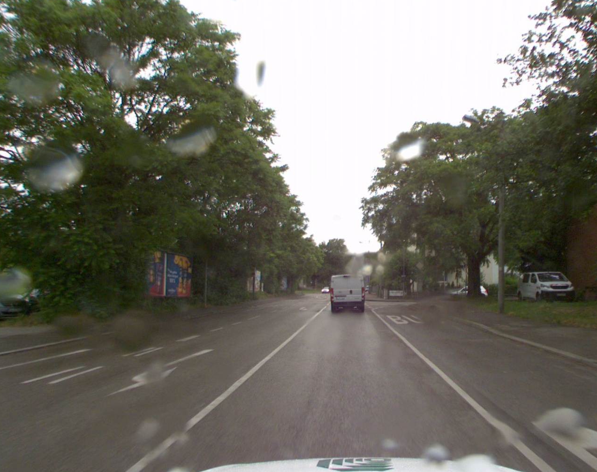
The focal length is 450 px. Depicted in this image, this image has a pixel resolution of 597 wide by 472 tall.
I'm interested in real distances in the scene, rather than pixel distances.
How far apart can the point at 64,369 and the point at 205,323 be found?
11.2m

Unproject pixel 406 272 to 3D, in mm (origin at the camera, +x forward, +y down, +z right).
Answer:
(48439, 3936, 11887)

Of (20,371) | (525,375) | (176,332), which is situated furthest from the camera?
(176,332)

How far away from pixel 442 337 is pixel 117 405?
31.4 ft

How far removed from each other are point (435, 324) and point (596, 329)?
5.70m

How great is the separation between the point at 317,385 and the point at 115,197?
43.3ft

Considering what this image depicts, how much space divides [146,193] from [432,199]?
17.1 metres

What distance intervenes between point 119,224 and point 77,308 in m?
3.64

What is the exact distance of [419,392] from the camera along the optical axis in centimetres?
625

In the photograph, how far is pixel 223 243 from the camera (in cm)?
3702

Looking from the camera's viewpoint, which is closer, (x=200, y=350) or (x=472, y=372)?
(x=472, y=372)

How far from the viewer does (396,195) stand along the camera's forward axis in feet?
98.8

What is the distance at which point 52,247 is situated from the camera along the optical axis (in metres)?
18.7

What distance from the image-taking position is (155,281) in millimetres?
26654

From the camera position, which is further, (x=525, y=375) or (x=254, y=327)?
(x=254, y=327)

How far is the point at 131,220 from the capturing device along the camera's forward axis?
2032cm

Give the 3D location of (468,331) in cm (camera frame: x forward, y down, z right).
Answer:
(1466, 317, 579)

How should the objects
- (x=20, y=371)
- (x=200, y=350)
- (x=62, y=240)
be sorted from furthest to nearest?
1. (x=62, y=240)
2. (x=200, y=350)
3. (x=20, y=371)

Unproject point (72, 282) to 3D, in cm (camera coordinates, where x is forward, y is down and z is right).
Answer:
(1849, 186, -857)

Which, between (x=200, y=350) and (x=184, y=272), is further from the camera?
(x=184, y=272)

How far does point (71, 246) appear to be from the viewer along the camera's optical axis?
17699 millimetres

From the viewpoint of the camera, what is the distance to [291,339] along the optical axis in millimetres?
13225

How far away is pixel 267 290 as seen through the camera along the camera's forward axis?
6068 cm
